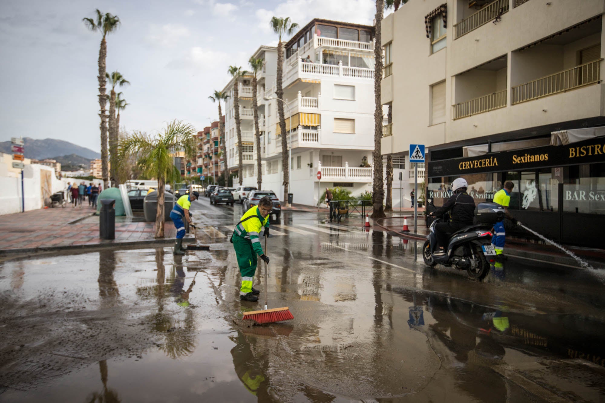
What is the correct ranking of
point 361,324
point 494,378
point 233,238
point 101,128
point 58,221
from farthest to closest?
1. point 101,128
2. point 58,221
3. point 233,238
4. point 361,324
5. point 494,378

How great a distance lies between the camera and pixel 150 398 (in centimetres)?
353

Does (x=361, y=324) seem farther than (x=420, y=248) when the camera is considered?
No

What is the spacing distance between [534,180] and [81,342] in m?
12.9

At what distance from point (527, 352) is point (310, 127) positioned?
34223 millimetres

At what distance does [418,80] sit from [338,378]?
59.1 feet

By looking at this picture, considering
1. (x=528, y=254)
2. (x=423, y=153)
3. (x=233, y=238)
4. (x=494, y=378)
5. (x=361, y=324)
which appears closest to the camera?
(x=494, y=378)

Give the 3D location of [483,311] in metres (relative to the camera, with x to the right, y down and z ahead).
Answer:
(2.41, 1.46, 6.04)

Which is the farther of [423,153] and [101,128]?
[101,128]

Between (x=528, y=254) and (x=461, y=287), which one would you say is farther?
(x=528, y=254)

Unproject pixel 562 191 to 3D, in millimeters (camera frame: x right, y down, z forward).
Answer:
(7166, -266, 12461)

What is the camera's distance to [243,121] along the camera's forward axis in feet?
201

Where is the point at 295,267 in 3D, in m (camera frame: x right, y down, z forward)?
(-0.15, 1.37, 9.39)

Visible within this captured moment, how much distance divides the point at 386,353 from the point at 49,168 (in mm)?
33904

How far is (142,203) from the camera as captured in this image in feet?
89.2

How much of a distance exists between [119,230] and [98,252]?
5.26 metres

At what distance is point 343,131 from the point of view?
38281mm

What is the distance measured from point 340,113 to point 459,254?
30.7 metres

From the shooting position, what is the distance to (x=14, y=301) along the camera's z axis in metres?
6.51

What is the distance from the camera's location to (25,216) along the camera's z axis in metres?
22.5

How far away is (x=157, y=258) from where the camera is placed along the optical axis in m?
10.8

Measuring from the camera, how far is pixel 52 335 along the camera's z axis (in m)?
4.99

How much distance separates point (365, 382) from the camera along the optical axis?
3.79m
